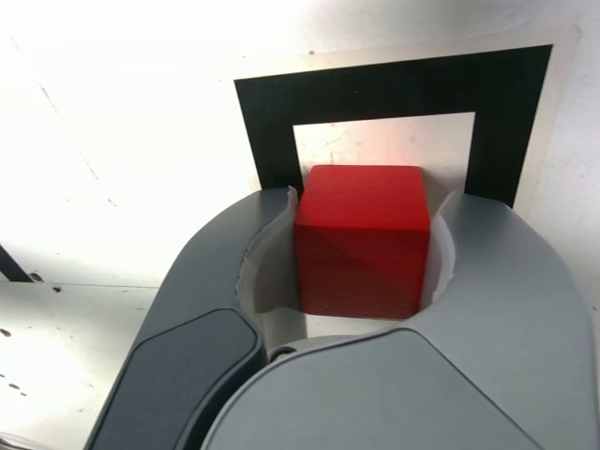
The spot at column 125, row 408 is 10.1 centimeters above the table.
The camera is 12.2 centimeters above the table.
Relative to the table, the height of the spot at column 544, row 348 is 8.4 centimeters.
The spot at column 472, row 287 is 7.1 centimeters above the table.
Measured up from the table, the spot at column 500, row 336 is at 8.2 centimeters.
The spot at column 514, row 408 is 9.4 centimeters above the table.
